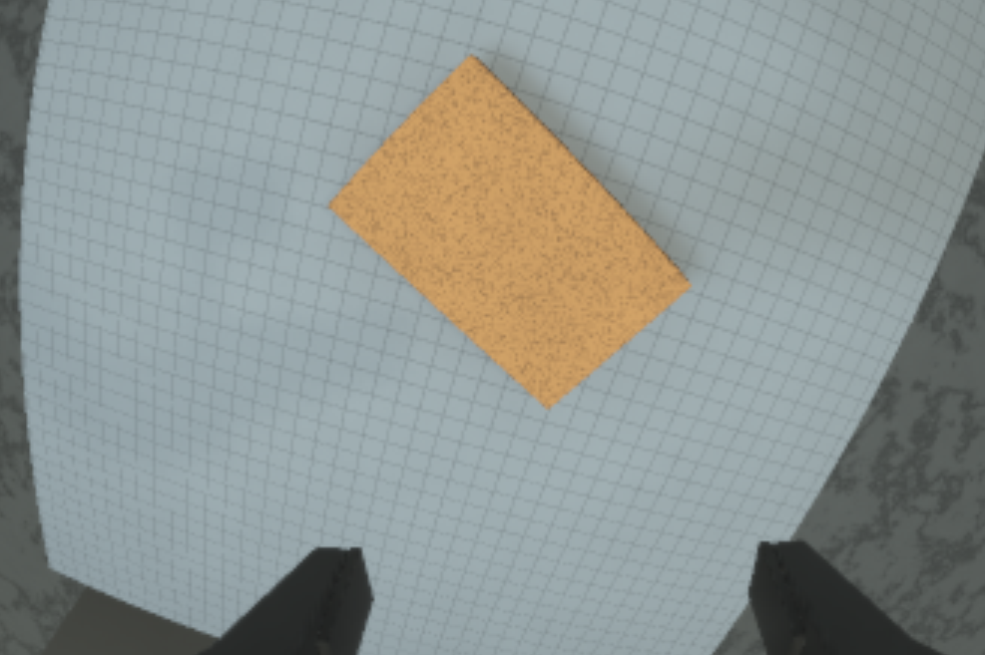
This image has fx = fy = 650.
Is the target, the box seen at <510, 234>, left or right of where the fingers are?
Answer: It's left for the box seen at <510, 234>.
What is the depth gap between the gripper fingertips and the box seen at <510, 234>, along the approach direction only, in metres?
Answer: 0.232m forward.
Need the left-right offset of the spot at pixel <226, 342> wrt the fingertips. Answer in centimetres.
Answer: Estimate: 20.3cm to the left.
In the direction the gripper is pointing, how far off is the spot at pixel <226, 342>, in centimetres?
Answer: About 26.1cm along the axis.
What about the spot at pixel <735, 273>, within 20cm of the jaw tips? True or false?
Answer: False.
